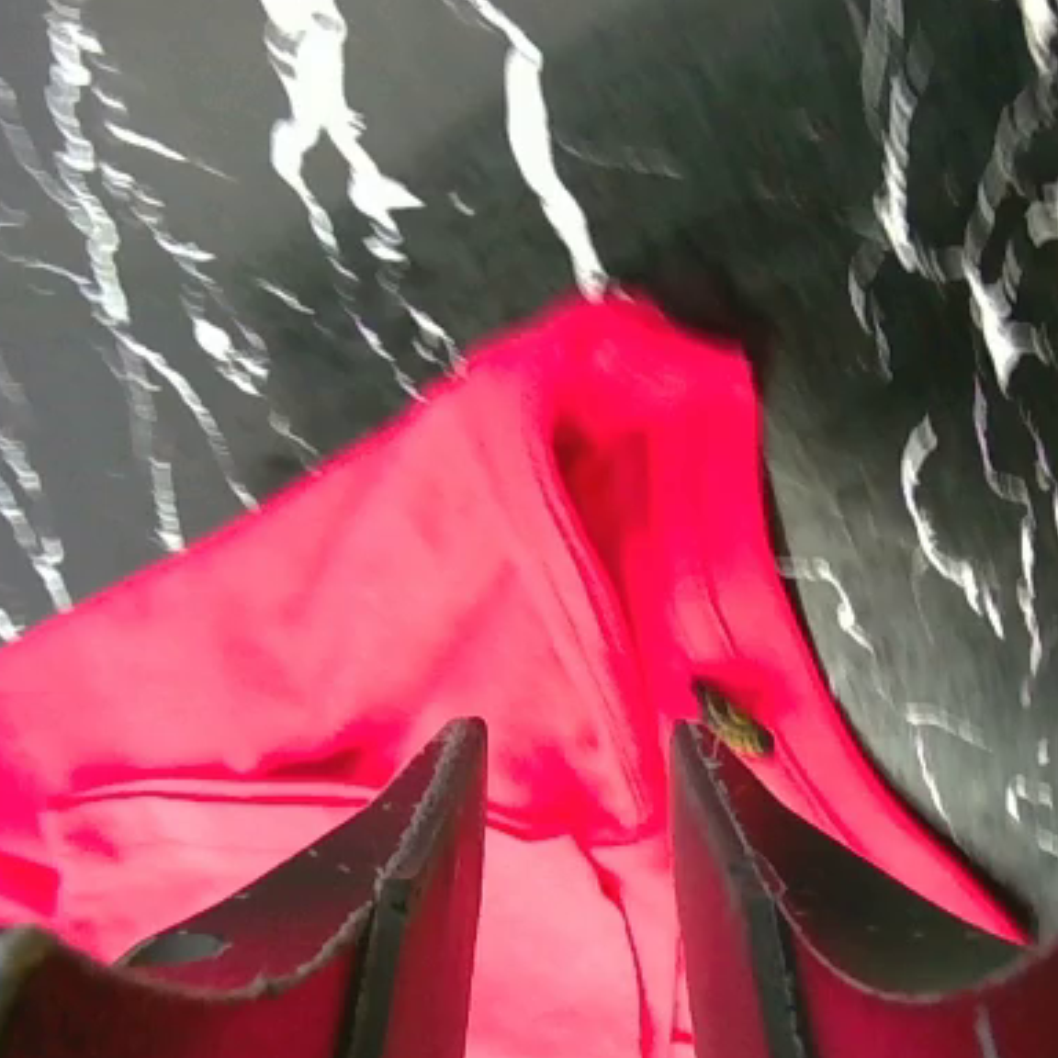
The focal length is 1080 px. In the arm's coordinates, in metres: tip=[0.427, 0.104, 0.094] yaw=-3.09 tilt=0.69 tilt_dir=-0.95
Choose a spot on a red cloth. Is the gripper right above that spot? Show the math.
Red cloth: at (535, 557)
Going straight down, the gripper lands at: (732, 594)
Gap right in the image: about -0.035 m
Gap up in the image: about 0.009 m
Image right, in the arm's axes = (cos(yaw), sin(yaw)) = (cos(-3.09), sin(-3.09)) = (-0.999, -0.052)
Image up, in the arm's axes = (-sin(yaw), cos(yaw)) = (0.052, -0.999)
Move = gap right * image right + gap up * image up = -0.035 * (-0.999, -0.052) + 0.009 * (0.052, -0.999) = (0.035, -0.007) m
Target = tip + move = (0.427, 0.104) + (0.035, -0.007) = (0.462, 0.097) m
Distance to move = sqrt(0.035^2 + (-0.007)^2) = 0.036 m
Lined up (within 0.02 m)? 0.036 >= 0.02, so no
